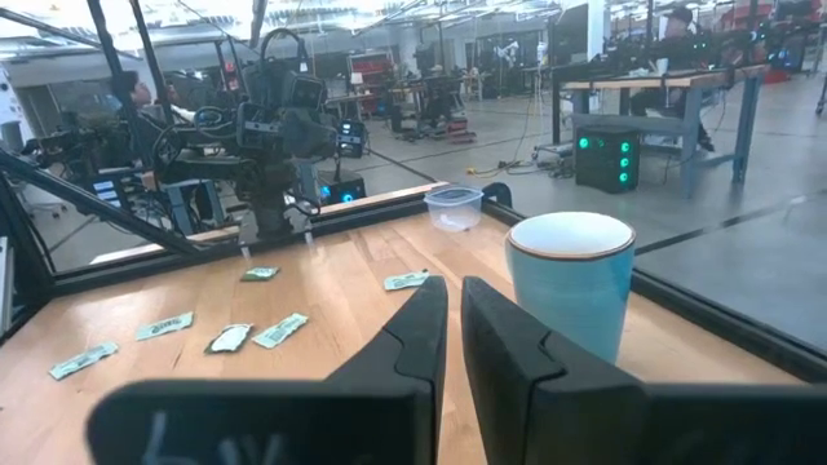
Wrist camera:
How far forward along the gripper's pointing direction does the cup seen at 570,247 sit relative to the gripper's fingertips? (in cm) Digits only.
18.8

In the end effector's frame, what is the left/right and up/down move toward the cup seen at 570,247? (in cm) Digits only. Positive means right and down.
(+10.6, +6.3)

